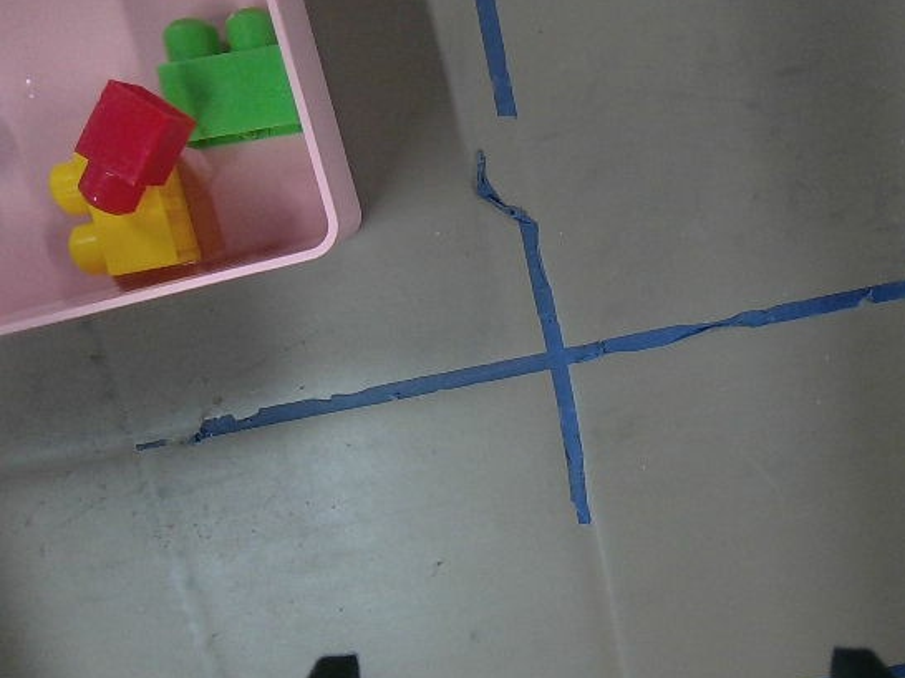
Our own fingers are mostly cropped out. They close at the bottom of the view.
Sideways move to line up with the yellow block at x=153, y=237, please. Use centimetres. Number only. Count right as positive.
-20.7

Along the gripper's pointing direction, would the yellow block at x=153, y=237 lie beyond a 10cm advance? True or false?
True.

